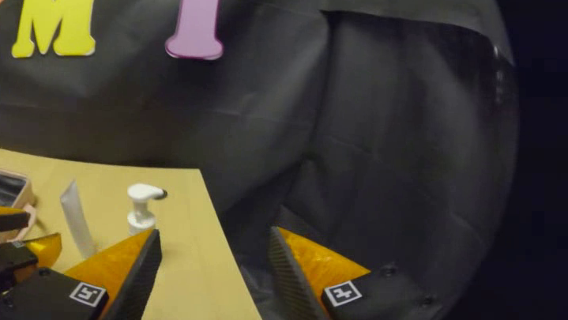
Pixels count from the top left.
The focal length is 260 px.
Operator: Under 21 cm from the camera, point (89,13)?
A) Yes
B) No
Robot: B
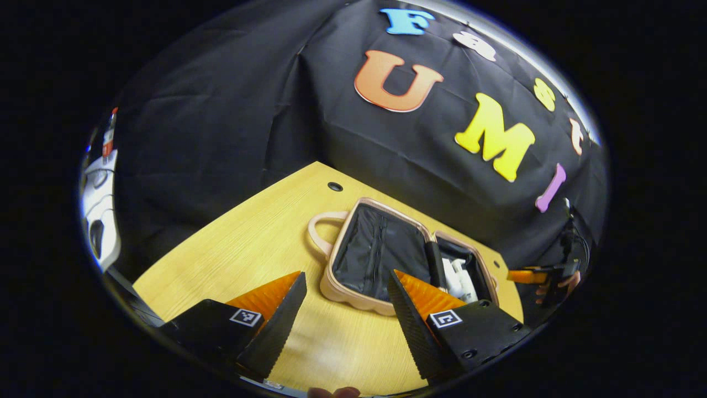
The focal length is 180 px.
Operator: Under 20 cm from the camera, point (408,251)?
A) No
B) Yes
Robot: A
